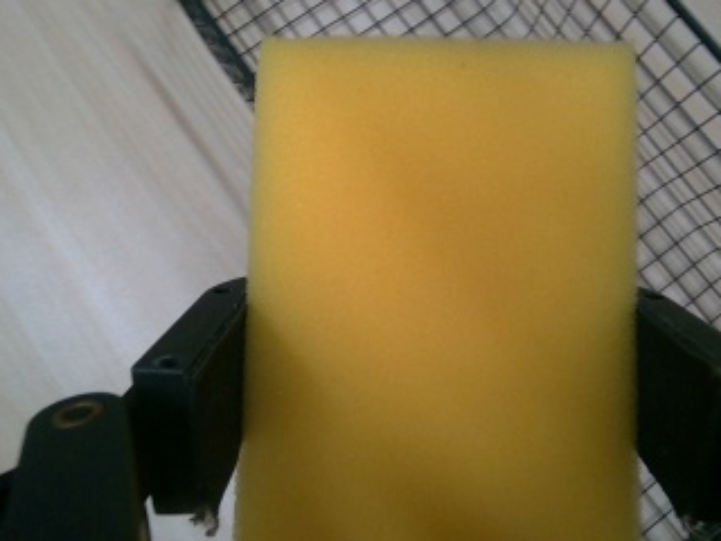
**Question:** Out of the surface at (417, 510) and the surface at (668, 57), which one is the farther away?
**Answer:** The surface at (668, 57)

**Question:** Which is the far one, the surface at (84, 327) or the surface at (296, 258)?
**Answer:** The surface at (84, 327)

**Question:** Next: the surface at (501, 64) or the surface at (181, 194), which is closer to the camera?
**Answer:** The surface at (501, 64)

